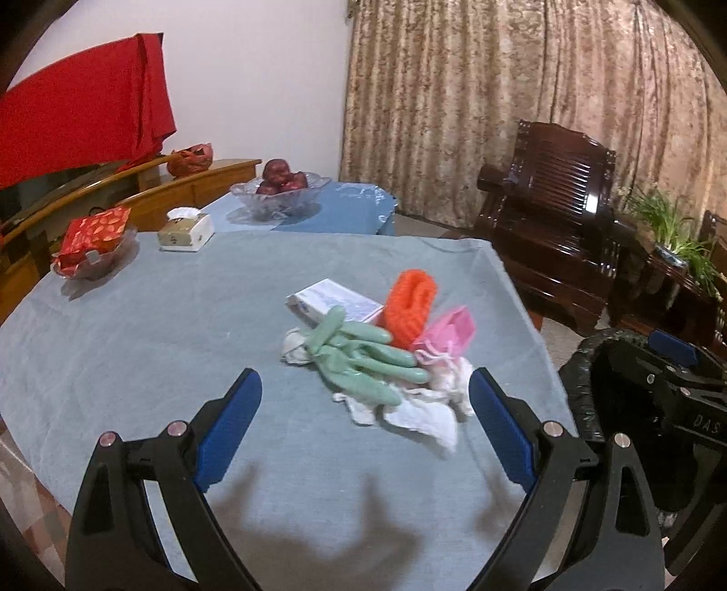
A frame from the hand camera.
**Locate a green glove with one point. Don't guess: give 'none' if it isn't shown.**
<364, 359>

**Under 300 centimetres from the camera, pixel <429, 163>? Write 1 for yes and 0 for no.**
1

